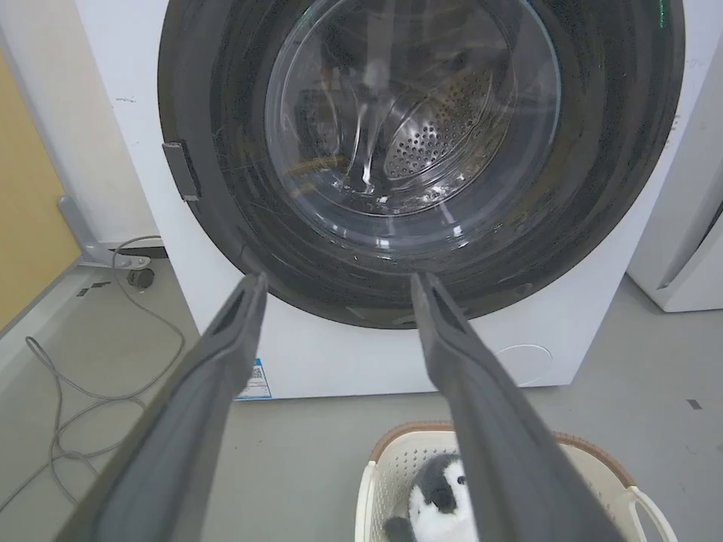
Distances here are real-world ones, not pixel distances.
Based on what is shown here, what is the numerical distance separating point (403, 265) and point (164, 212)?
29.5cm

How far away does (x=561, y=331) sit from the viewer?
22.32 inches

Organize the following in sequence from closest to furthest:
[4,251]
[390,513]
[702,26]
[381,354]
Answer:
[702,26]
[390,513]
[381,354]
[4,251]

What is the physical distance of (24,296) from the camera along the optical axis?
811 millimetres

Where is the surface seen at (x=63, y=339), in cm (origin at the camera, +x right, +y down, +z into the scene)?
(-72.2, 16.8, 84.7)

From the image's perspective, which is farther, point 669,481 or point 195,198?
point 669,481

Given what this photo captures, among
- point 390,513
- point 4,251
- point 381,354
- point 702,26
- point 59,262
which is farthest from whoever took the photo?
point 59,262

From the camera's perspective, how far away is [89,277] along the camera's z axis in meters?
1.032

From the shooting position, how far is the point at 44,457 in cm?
61.0

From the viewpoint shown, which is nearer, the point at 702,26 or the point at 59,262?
the point at 702,26

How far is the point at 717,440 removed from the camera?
1.926 feet

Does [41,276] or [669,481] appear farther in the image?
[41,276]

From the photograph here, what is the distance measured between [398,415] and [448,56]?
0.544 m

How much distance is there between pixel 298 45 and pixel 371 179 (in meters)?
0.168

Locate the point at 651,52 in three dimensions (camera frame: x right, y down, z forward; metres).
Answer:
(0.252, -0.190, 0.310)

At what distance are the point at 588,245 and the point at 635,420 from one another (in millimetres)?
403

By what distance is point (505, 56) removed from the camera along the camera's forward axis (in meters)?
0.366

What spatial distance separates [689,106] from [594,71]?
13.5 centimetres

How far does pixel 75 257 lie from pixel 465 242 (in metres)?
1.040

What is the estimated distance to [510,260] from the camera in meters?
0.445

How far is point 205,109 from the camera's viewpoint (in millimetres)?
339

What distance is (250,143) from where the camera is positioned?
38.2cm

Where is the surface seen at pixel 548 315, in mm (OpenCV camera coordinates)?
(271, 64, 544)
